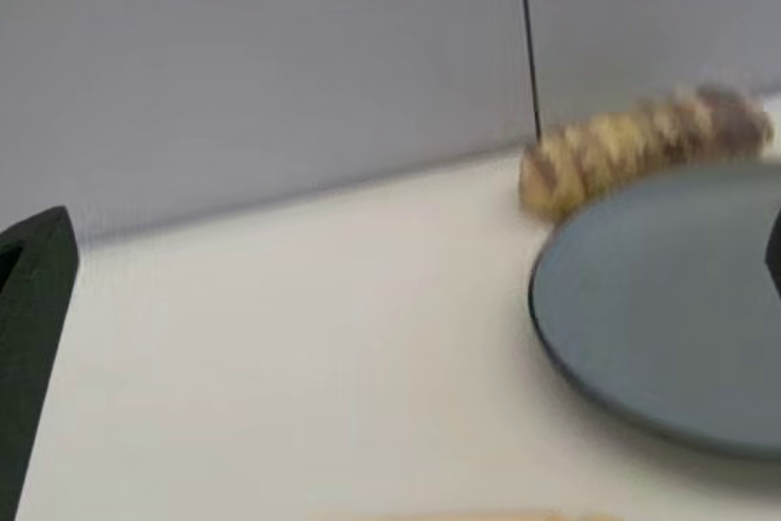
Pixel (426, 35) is 9 cm above the work surface.
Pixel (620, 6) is 8 cm above the work surface.
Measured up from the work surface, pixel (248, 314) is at 0 cm.
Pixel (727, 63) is 3 cm above the work surface.
